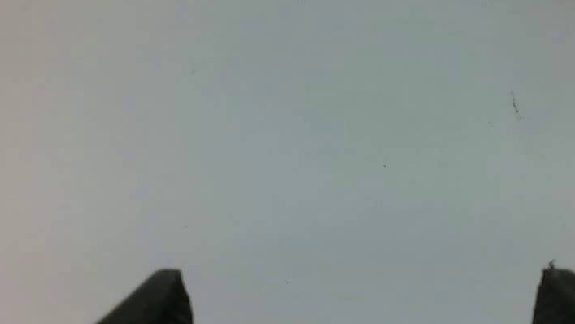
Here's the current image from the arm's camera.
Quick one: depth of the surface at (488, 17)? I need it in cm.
Its depth is about 42.0 cm.
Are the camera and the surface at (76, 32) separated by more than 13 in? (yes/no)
yes
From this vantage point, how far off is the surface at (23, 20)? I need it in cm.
Roughly 45.1 cm.
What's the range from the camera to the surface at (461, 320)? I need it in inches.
It's roughly 10.8 in from the lens.
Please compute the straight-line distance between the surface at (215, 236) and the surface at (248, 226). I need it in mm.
That's roughly 14 mm.
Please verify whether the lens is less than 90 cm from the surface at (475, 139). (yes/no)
yes
